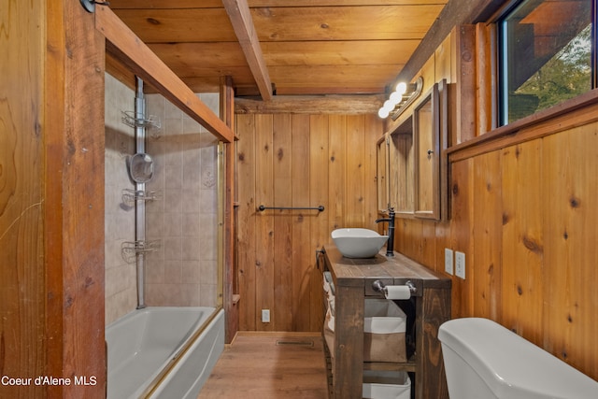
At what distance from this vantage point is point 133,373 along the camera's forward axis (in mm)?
1818

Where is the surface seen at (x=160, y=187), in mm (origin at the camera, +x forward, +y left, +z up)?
(2201, 1176, 103)

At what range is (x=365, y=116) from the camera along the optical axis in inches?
93.2

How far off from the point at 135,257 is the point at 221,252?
0.72 metres

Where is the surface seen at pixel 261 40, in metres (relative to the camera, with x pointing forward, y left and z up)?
(1.66, 0.24, 1.02)

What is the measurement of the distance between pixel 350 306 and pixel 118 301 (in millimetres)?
1799

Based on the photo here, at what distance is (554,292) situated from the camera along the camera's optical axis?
29.8 inches

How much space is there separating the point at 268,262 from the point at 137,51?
181 centimetres

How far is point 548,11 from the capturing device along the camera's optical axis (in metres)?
0.92

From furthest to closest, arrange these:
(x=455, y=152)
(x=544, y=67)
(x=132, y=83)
(x=132, y=83)
(x=455, y=152)
(x=544, y=67)

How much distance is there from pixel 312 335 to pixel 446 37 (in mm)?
2364

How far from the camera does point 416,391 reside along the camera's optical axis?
126cm

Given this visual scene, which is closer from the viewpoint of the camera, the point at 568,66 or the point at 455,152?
the point at 568,66

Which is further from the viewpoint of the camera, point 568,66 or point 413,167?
point 413,167

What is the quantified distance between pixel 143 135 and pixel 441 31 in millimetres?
2235

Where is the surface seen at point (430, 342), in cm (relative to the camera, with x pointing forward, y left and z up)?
(121, -61, -67)

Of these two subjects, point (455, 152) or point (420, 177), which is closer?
point (455, 152)

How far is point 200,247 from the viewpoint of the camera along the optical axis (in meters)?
2.19

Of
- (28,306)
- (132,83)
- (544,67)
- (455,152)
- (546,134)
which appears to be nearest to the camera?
(28,306)

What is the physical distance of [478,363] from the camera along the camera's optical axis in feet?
2.22

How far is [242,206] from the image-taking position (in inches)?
93.0

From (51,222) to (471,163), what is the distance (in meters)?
1.46

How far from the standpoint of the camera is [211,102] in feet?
7.25
